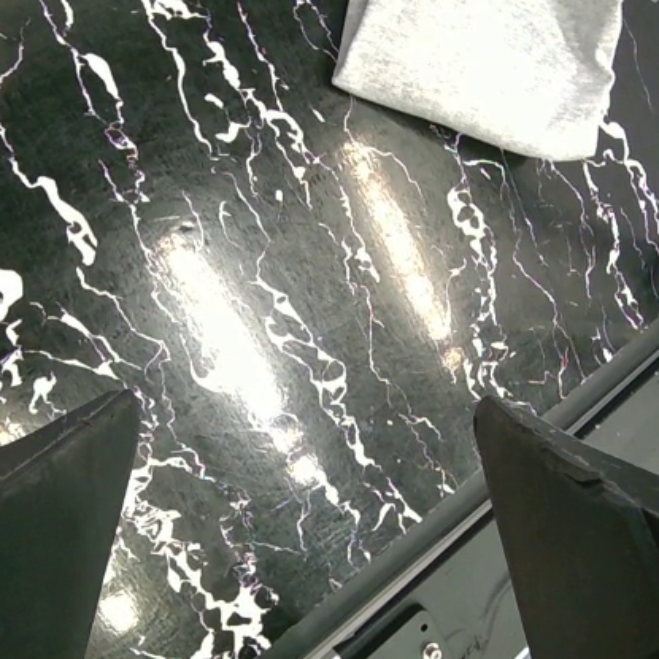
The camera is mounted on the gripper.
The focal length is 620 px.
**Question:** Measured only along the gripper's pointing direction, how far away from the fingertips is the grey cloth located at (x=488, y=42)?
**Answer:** 359 millimeters

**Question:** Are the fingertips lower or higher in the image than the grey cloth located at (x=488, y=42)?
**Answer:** lower

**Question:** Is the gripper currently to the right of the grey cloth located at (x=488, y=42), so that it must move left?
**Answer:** no

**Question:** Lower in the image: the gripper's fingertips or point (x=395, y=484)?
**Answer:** point (x=395, y=484)

